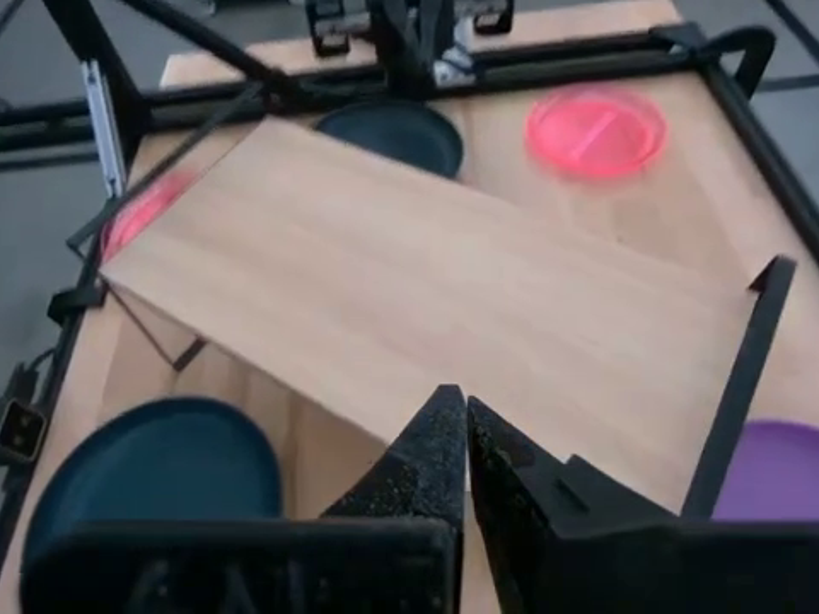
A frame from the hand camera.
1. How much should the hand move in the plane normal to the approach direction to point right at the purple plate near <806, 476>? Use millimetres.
Shift 281 mm right and 195 mm down.
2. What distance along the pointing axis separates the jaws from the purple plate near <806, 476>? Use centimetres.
About 23.1 cm, forward only.
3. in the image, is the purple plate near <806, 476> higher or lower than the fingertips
In the image, the purple plate near <806, 476> appears lower than the fingertips.
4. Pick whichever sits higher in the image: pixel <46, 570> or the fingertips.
The fingertips are higher in the image.
